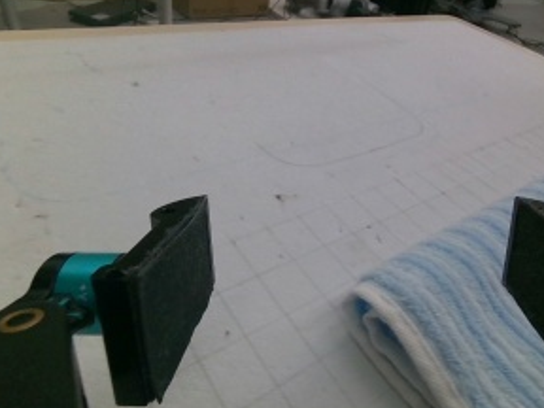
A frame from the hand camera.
[request] Camera-wise, point (337, 235) or point (218, 21), which is closer?
[reply] Point (337, 235)
[request] Camera-wise, point (278, 229) or point (165, 356), which is closer?
[reply] Point (165, 356)
[request] Camera-wise, point (246, 271) or point (306, 63), which is closer?
[reply] Point (246, 271)
[request] does point (206, 380) exceed 30 centimeters in distance from the camera
Answer yes or no.
[reply] No
